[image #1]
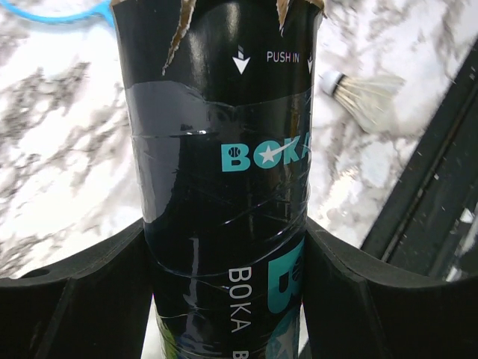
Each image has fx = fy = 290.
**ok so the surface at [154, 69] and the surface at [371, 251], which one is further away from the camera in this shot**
The surface at [371, 251]

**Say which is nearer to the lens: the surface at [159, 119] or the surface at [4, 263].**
The surface at [159, 119]

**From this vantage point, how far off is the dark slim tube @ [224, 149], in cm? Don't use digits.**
Eight centimetres

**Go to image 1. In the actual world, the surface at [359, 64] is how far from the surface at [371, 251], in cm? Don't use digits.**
Twenty-two centimetres

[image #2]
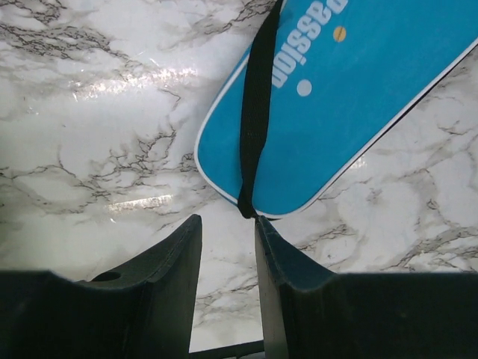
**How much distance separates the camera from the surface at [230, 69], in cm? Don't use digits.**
Twenty-three centimetres

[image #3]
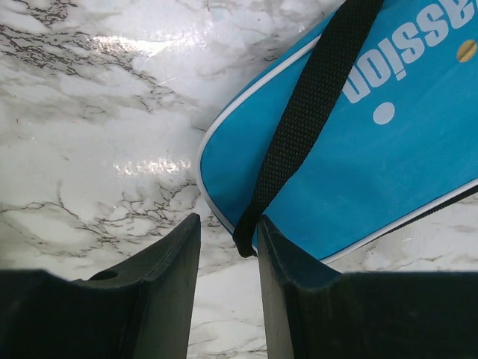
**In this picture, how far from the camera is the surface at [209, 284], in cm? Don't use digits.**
Twenty-two centimetres

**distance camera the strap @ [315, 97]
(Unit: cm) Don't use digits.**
Thirteen centimetres

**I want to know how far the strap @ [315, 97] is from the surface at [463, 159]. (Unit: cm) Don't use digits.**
Eight centimetres

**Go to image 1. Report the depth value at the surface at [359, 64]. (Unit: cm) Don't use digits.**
Thirty-six centimetres

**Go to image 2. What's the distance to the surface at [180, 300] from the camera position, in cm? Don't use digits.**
Nine centimetres

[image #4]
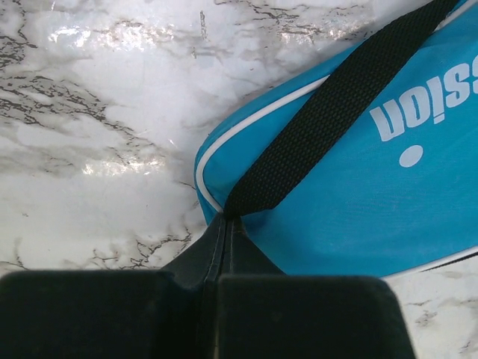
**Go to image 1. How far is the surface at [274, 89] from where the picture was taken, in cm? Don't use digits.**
Eight centimetres

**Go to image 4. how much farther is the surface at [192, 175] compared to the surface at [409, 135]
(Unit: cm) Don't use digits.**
Two centimetres

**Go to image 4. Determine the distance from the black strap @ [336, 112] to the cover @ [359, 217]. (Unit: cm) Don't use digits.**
Five centimetres

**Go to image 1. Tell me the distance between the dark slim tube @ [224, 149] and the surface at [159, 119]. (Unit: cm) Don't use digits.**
Two centimetres

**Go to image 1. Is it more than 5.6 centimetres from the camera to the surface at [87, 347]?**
Yes

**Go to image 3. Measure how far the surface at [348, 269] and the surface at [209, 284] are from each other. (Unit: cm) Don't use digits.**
Ten centimetres

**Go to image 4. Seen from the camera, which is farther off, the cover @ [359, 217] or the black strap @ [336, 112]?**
The cover

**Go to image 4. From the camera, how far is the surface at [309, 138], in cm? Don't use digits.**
Thirteen centimetres

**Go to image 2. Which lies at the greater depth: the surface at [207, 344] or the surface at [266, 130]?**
The surface at [207, 344]

